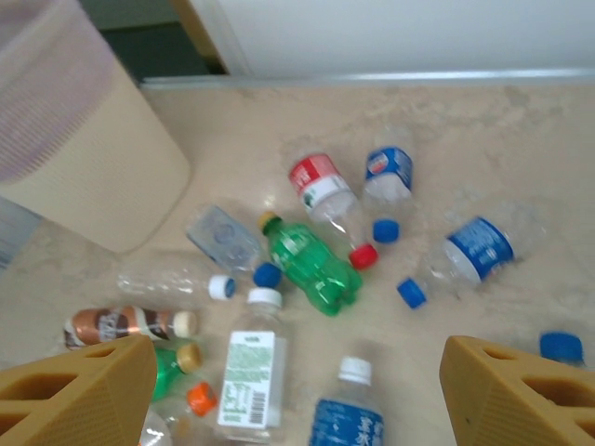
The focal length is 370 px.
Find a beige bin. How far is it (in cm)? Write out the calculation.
Position in the image: (91, 162)
Edge pixels: (94, 30), (94, 241)
Span in the image = 241 - 30 = 211 px
True span ≈ 28.7 cm
Distance from the camera = focal length × true span / span in the image = 370 × 28.7 / 211 = 50.3 cm
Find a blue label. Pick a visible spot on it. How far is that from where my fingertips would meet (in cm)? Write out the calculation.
Where the fingertips would meet: at (297, 352), depth ≈ 9.4 cm
Blue label: at (341, 423), depth ≈ 30.9 cm
Ahead = object depth - fingertip depth = 30.9 - 9.4 = 21.5 cm
Right of the fingertips ≈ 3.9 cm
Down from the fingertips ≈ 13.8 cm
Distance = √(ahead² + right² + down²) = √(21.5² + 3.9² + 13.8²) = 25.8 cm
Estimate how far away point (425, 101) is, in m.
0.550
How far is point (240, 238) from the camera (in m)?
0.461
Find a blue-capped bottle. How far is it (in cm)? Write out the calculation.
Position in the image: (387, 199)
Edge pixels: (365, 183), (411, 184)
Span in the image = √((411 - 365)² + (184 - 183)²) = 46 px
True span ≈ 5.7 cm
Distance from the camera = focal length × true span / span in the image = 370 × 5.7 / 46 = 45.8 cm
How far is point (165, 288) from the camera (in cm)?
45.8
